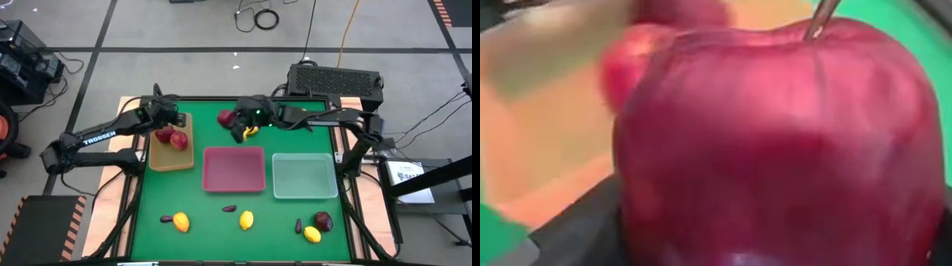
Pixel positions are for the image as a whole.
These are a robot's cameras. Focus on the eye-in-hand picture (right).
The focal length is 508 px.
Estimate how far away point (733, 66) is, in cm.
7.9
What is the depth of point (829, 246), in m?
0.078
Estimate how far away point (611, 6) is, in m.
0.452
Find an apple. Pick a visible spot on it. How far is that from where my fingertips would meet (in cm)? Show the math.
Where the fingertips would meet: pixel (787, 199), depth ~ 10.9 cm
Apple: pixel (776, 196), depth ~ 7.5 cm
Ahead = object depth - fingertip depth = 7.5 - 10.9 = -3.4 cm
Right of the fingertips ~ -0.5 cm
Down from the fingertips ~ -0.6 cm
Straight-line distance = sqrt(ahead**2 + right**2 + down**2) = sqrt((-3.4)**2 + (-0.5)**2 + (-0.6)**2) = 3.5 cm
